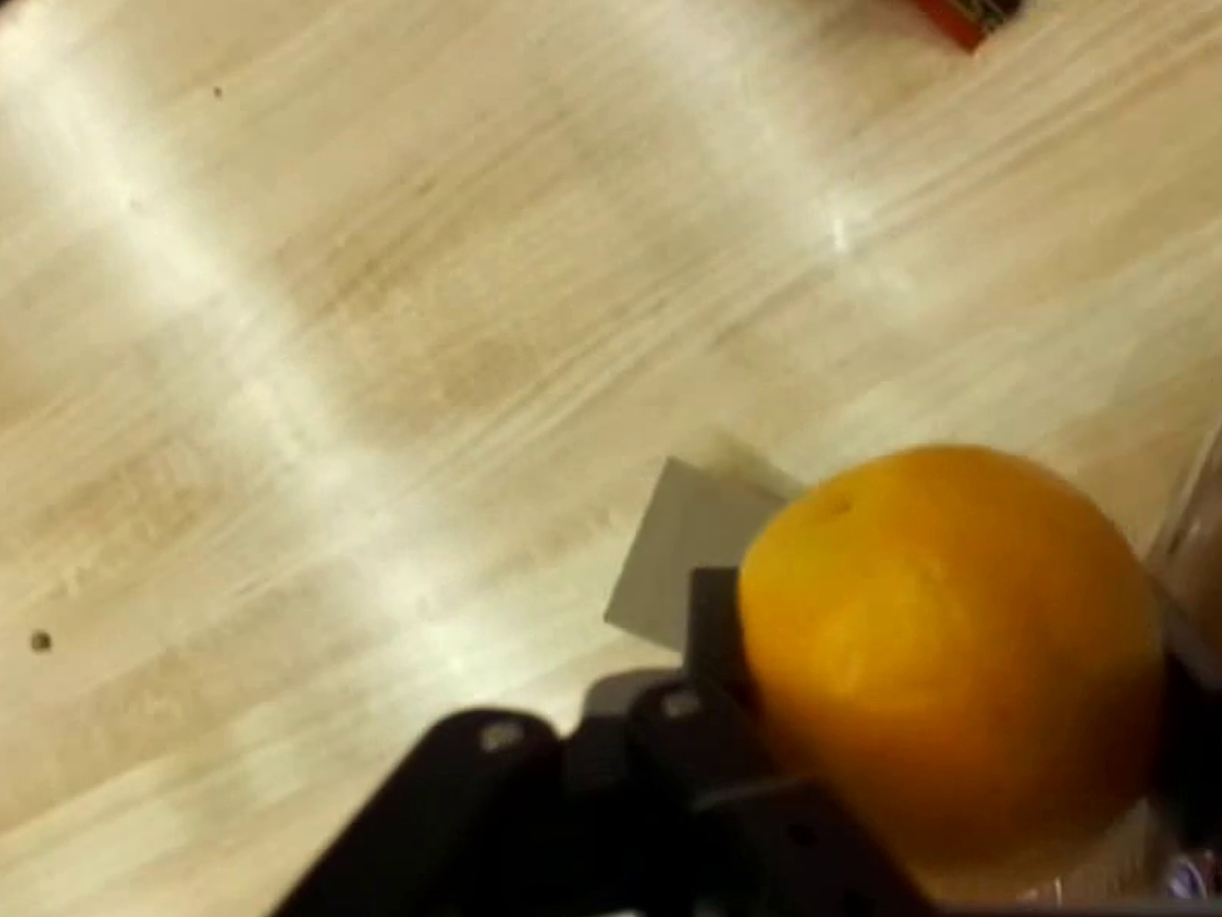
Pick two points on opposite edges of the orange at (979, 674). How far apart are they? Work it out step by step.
Physical size ≈ 5.4 cm
Edge pixels: (798, 497), (1125, 816)
Size in pixels = √((1125 - 798)² + (816 - 497)²) = 457 px
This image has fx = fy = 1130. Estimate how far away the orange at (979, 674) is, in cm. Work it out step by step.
Depth = focal length × physical size / size in pixels = 1130 × 5.4 / 457 = 13.4 cm
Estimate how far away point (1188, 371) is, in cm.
23.9
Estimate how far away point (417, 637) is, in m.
0.30
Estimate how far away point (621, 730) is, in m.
0.12
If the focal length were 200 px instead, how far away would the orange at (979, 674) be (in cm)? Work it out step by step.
Depth = focal length × physical size / size in pixels = 200 × 5.4 / 457 = 2.4 cm
